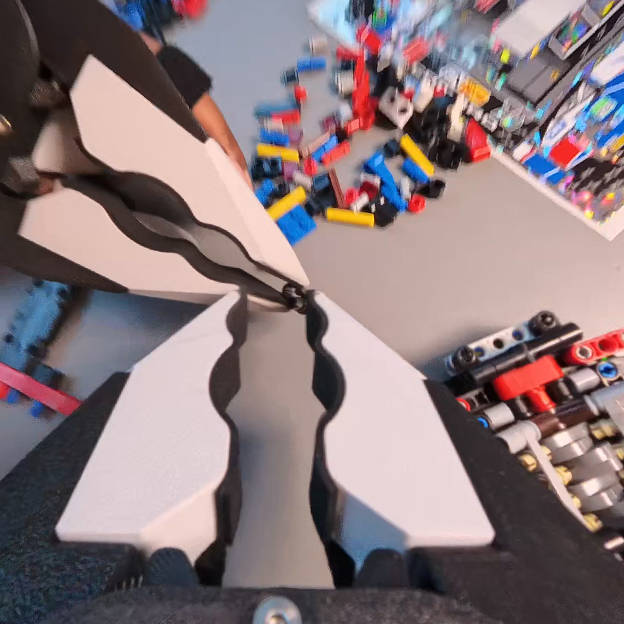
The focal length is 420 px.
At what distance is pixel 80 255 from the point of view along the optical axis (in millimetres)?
145

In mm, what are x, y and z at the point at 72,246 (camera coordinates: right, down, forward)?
(-87, -23, 144)

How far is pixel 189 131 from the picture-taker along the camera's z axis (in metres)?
0.135

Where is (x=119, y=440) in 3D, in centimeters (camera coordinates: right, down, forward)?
(-3.7, 2.4, 7.4)

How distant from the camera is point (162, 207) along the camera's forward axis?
0.627 feet

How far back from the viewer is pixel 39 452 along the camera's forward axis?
0.070 meters

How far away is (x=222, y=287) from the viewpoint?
0.509ft

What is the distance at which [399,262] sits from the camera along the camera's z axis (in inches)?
8.02

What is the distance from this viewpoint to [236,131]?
234 millimetres

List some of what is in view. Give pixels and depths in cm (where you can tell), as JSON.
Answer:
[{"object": "black pin", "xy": [294, 299]}, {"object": "colourful printed sheet", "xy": [563, 24], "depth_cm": 22.6}, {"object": "partly built model", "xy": [563, 427], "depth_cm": 15.0}]

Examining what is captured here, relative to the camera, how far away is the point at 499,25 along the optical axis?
0.232m
